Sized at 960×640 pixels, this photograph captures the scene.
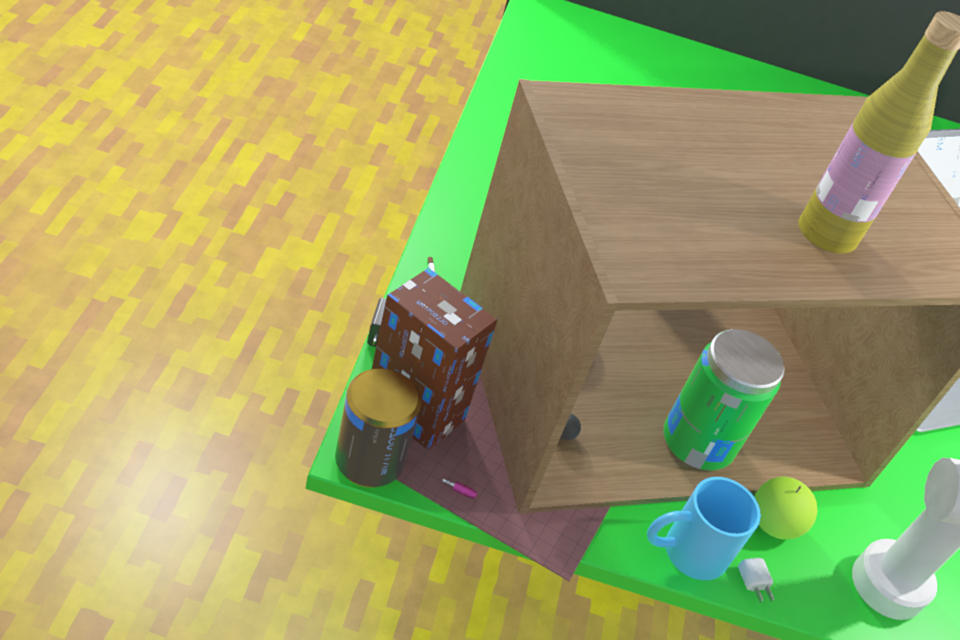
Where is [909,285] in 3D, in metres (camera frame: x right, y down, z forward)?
(0.399, -0.032, 0.999)

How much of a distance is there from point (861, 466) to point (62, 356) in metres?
1.68

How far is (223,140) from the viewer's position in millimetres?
2861

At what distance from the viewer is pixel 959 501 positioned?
1.00m

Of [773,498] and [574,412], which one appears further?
[574,412]

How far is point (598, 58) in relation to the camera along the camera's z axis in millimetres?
1777

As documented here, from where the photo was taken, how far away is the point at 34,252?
2.46 meters

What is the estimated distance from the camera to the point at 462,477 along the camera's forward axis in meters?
1.14

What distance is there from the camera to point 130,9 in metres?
3.18

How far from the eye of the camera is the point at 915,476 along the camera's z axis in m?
1.28

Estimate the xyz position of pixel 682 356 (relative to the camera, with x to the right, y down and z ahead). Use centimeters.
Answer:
(24.9, 4.5, 132.2)

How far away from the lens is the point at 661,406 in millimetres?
1258

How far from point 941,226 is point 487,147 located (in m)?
0.67

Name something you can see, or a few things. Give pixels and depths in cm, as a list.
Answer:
- charger (756, 577): 111.5 cm
- mug (700, 539): 107.8 cm

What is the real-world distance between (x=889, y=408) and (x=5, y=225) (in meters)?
2.05

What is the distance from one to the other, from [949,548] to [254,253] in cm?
188.0

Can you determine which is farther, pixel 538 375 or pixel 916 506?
pixel 916 506

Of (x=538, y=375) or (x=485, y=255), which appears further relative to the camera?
(x=485, y=255)
